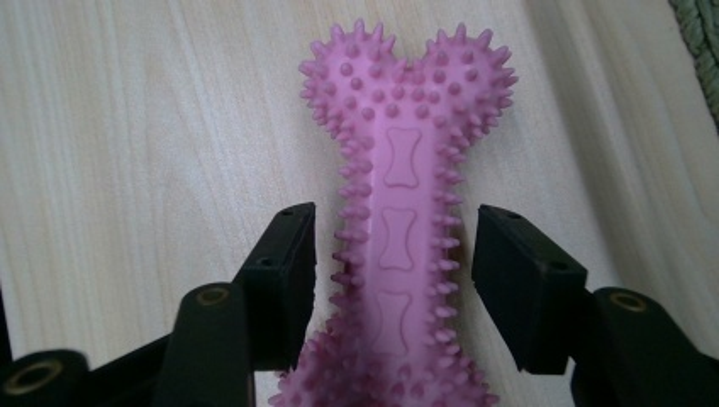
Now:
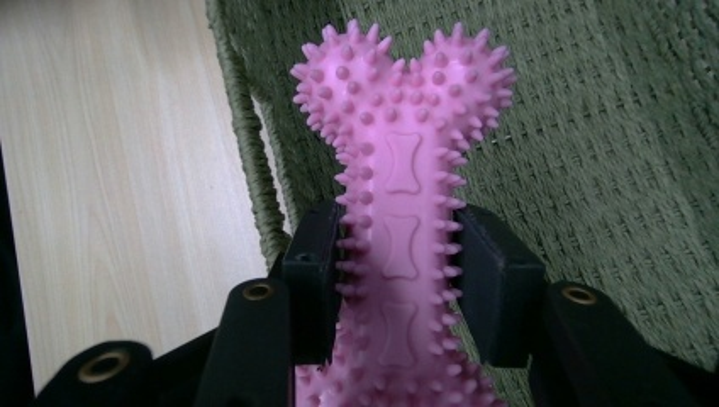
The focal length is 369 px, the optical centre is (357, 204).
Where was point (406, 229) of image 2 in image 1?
moved
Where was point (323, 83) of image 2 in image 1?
moved
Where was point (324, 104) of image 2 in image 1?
moved
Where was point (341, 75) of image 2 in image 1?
moved
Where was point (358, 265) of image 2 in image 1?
moved
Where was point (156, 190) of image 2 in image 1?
[308, 29]
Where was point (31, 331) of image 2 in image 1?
[18, 330]
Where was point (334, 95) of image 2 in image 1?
moved
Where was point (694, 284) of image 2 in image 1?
out of view
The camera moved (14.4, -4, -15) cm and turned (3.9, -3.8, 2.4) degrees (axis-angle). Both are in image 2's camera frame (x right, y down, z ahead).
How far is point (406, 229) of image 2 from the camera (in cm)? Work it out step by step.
In image 1: it moved, so can't triangulate
Depth ≈ 7.9 cm
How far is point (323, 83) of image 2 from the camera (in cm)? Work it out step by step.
In image 1: it moved, so can't triangulate
Depth ≈ 8.6 cm
